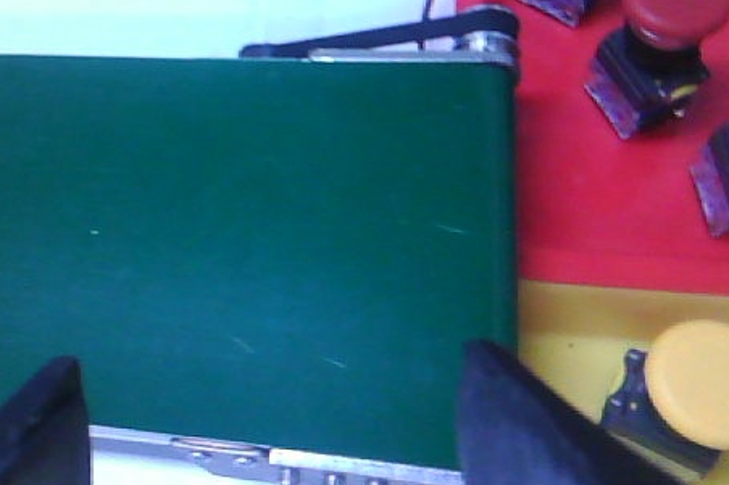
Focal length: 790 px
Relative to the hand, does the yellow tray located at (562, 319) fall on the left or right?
right
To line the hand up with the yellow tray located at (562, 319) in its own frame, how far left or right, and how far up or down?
right by 115 millimeters, down by 89 millimeters
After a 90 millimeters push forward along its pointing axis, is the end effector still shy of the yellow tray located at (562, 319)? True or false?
true
